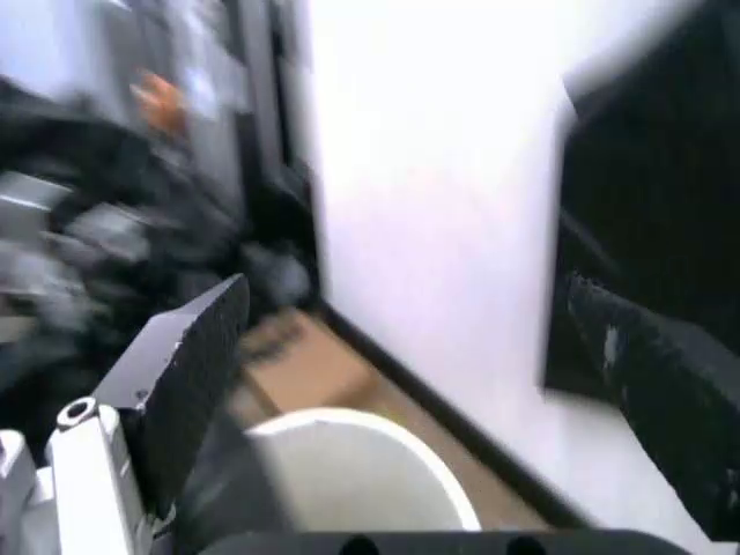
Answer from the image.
Looking at the point at (282, 327) and the point at (367, 482), the camera sits closer to the point at (367, 482).
From where the picture was taken, the point at (195, 72) is about 113.1 centimeters away.
The depth of the point at (479, 232) is 55.8 centimeters.
The point at (190, 63) is at a depth of 112.8 centimeters.
The range from the camera to the point at (708, 80) is 29.6 centimeters.
From the lens, the point at (421, 169) is about 63.0 centimeters away.
